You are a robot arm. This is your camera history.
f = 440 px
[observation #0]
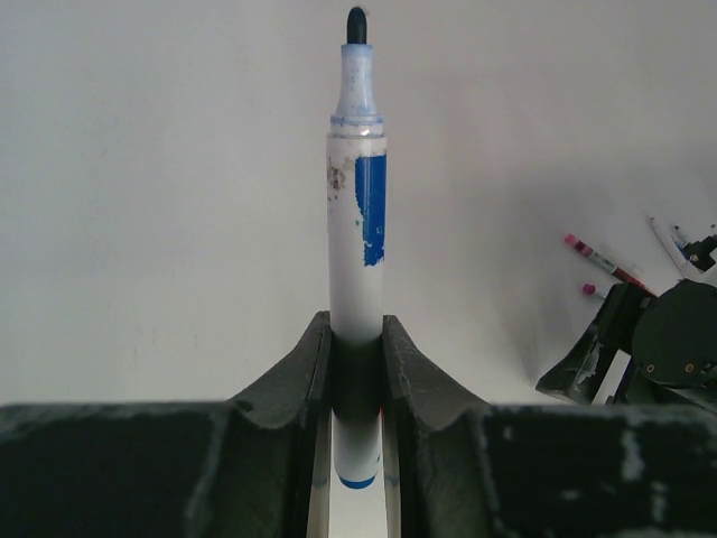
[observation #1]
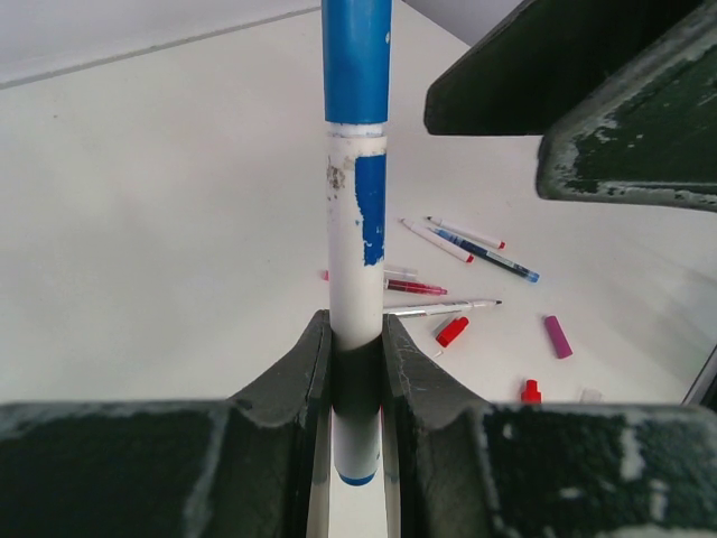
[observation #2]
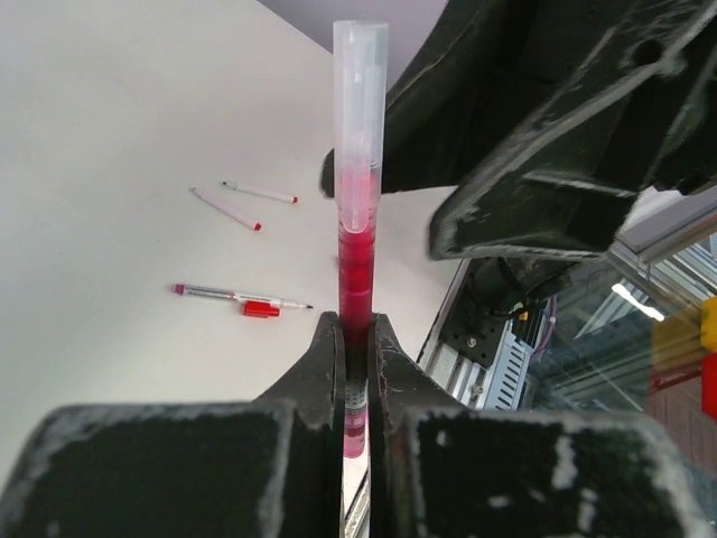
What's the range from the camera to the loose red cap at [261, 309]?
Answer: 16.9 inches
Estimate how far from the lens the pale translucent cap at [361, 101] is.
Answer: 3.5 inches
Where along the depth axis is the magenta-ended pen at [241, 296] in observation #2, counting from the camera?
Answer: 17.1 inches
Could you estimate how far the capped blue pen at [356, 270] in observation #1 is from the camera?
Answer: 4.3 inches
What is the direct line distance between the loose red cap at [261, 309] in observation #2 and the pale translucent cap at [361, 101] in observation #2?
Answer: 14.3 inches
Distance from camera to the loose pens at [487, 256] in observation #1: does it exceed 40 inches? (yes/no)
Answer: no
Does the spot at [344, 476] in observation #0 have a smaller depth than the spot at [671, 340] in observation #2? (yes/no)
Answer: yes
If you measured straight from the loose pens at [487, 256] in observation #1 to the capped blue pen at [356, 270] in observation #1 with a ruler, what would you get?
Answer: 14.3 inches
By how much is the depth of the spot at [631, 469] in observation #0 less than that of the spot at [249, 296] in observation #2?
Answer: 15.9 inches
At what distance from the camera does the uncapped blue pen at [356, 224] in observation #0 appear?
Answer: 4.2 inches
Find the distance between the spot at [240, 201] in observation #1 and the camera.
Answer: 17.4 inches
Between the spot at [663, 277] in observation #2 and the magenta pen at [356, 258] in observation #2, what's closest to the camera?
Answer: the magenta pen at [356, 258] in observation #2
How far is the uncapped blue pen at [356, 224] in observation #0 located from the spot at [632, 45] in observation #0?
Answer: 24.5 inches
